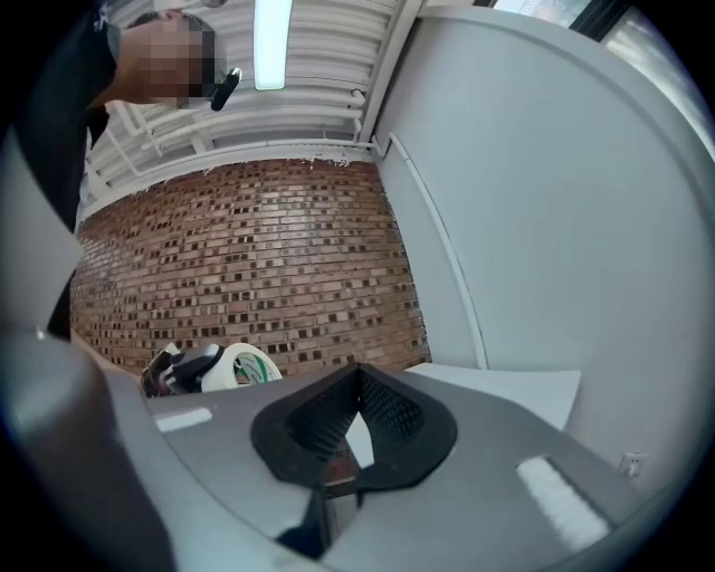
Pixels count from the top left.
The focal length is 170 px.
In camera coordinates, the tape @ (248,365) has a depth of 21.0 cm.
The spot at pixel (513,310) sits 48.9 cm from the camera.
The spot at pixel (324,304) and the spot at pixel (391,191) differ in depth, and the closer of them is the spot at pixel (324,304).
